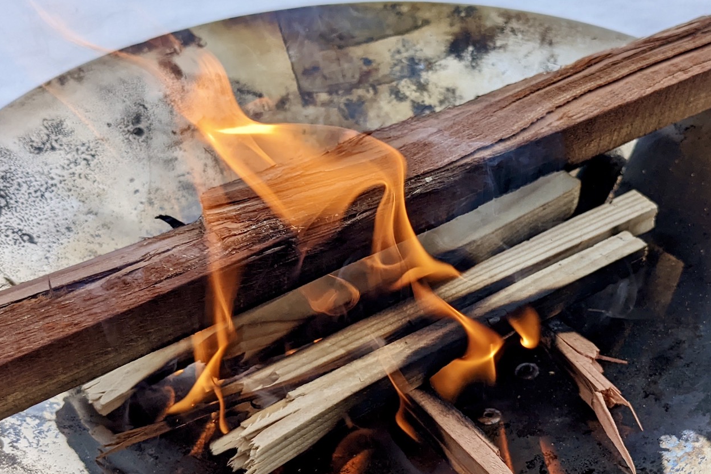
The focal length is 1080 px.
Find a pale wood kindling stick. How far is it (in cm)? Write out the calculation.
Location: (296, 304)
Endpoints: (88, 397), (576, 189)
Span in the image = √((576 − 88)² + (397 − 189)²) = 530 px
Actual span ≈ 24.8 cm
Distance from the camera = focal length × actual span ÷ span in the image = 1080 × 24.8 ÷ 530 = 50.5 cm
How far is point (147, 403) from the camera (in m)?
0.485
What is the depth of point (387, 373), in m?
0.461
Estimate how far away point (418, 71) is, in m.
0.610
